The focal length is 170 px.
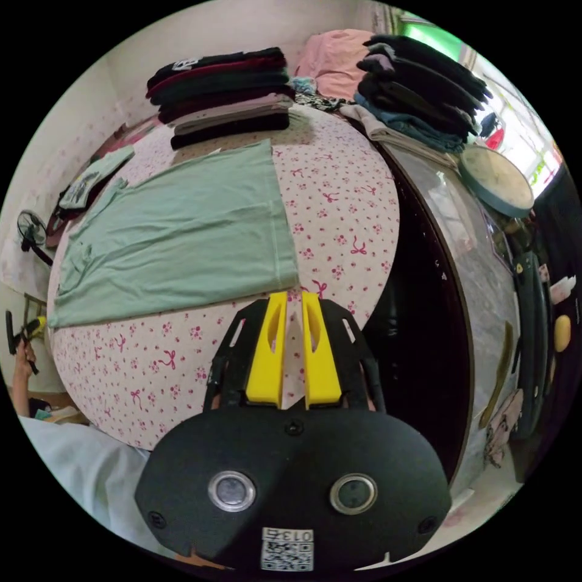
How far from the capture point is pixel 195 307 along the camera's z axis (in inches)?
8.73

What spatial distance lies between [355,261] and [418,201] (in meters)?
0.240

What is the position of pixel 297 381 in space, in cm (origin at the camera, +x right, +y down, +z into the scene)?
(0.7, 11.0, 19.2)

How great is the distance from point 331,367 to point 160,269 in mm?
300

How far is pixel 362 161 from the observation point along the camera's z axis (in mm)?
334

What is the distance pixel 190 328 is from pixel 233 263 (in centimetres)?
11.1

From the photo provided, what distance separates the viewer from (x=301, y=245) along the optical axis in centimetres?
25.2

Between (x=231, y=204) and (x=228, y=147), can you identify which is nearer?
(x=231, y=204)

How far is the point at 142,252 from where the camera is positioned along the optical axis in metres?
0.249

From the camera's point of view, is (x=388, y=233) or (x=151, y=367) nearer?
(x=151, y=367)

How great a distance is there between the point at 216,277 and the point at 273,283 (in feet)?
0.279

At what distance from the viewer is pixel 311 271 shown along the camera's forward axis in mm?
239

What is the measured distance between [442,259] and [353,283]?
209 millimetres

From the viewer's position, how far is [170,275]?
23.4 cm

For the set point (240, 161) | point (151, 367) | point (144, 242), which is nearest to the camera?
point (151, 367)

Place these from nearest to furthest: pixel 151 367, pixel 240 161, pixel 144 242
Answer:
pixel 151 367, pixel 144 242, pixel 240 161

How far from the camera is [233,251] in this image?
245mm

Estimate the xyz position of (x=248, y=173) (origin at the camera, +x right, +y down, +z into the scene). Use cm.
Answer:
(-8.9, -24.6, 30.3)

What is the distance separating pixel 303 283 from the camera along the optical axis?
0.233m

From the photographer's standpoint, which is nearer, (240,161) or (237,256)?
(237,256)

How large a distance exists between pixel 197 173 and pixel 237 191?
5.92 inches

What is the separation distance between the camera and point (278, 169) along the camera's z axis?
1.024 ft

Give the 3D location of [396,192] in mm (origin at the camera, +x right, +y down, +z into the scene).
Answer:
(234, -219, 301)
